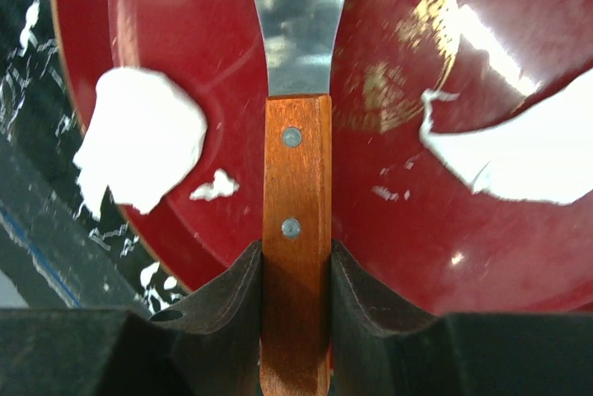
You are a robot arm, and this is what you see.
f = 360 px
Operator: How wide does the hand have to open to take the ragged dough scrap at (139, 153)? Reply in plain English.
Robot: Probably around 5.7 cm.
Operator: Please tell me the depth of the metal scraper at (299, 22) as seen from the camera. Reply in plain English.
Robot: That's 12.0 cm.
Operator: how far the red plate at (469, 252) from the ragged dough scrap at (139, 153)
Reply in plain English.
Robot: Roughly 16.8 cm.
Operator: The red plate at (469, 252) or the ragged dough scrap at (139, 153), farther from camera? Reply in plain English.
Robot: The ragged dough scrap, by depth.
